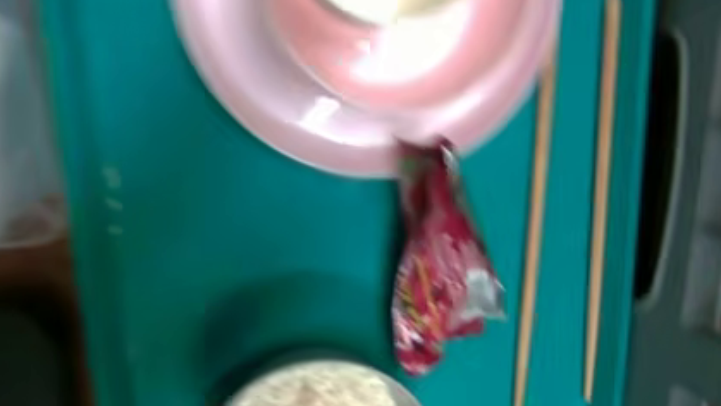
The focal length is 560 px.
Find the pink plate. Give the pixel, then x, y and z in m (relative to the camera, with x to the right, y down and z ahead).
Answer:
(250, 83), at (-0.052, -0.057, 0.272)

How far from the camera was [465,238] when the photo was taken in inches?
11.30

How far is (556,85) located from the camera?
1.019ft

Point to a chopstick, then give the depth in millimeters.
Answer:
(532, 238), 319 millimeters

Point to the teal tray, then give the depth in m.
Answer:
(166,238), 0.294 m

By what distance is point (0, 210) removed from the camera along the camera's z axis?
0.912ft

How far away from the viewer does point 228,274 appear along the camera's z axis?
11.85 inches

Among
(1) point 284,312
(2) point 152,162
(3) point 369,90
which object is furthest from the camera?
(1) point 284,312

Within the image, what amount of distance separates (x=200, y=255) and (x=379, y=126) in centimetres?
11.6

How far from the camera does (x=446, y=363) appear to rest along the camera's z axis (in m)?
0.328

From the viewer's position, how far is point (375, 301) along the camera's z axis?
31.5 centimetres

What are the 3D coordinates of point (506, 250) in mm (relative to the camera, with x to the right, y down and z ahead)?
(85, 28, 322)

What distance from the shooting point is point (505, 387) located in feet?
1.101

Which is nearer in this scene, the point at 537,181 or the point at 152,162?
the point at 152,162

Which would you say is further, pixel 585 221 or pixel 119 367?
pixel 585 221

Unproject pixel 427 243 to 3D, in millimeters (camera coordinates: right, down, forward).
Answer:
(34, 21, 285)

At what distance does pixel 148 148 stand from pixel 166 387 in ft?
0.431

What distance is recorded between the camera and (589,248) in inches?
12.94

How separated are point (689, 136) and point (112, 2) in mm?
296

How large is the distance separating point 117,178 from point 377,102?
13.6 cm
